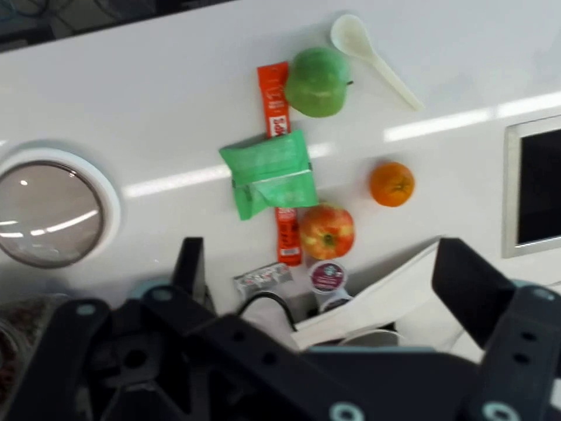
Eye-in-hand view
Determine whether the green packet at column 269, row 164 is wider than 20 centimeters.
no
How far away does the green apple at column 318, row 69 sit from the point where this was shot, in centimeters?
43.1 centimeters
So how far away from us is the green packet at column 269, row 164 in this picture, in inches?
19.3 inches
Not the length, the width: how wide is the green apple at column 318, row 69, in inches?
2.4 inches
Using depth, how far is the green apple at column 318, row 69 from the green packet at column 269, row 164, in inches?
4.6 inches
